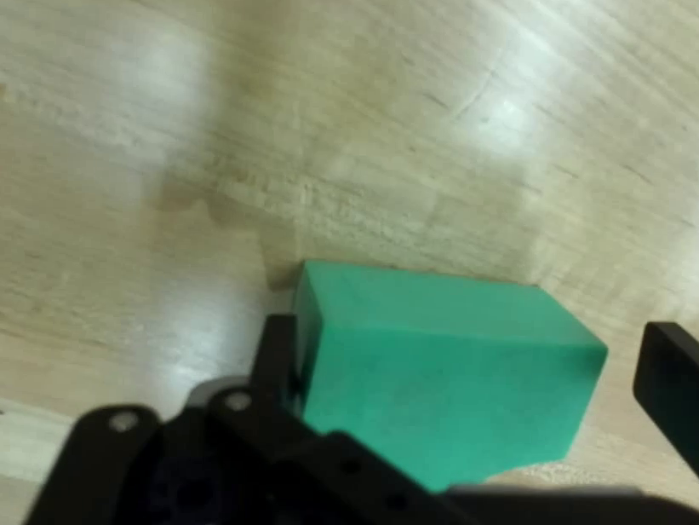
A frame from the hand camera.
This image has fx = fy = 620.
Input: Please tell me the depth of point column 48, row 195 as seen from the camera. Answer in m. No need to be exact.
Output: 0.16m
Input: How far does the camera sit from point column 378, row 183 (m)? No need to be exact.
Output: 0.17m
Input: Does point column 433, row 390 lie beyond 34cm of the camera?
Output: No
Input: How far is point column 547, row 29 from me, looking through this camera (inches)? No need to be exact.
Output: 6in
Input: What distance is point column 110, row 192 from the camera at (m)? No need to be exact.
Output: 0.16m
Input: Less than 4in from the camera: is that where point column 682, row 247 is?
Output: No
